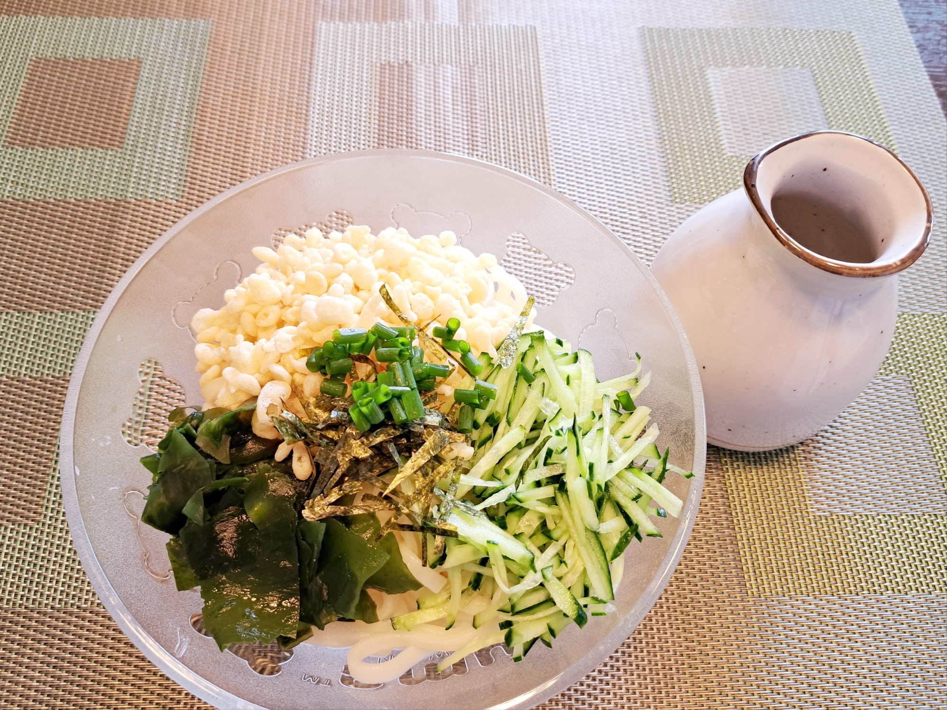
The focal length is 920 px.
[request] Taking depth into account, what's the distance between the brown glazed rim at (825, 259) and the green seaweed piece at (245, 577) (inches)?
[reply] 7.6
[request] Can you tell how far the white ceramic jug at (794, 284) is from the camera (inches)?
[reply] 11.6
[request] whether the green seaweed piece at (245, 577) is farther from the viewer than the spot at (365, 199)
Return a boolean.
[reply] False
[request] If I'm looking through this camera, how far away is the brown glazed rim at (825, 259) (inches)?
[reply] 10.8
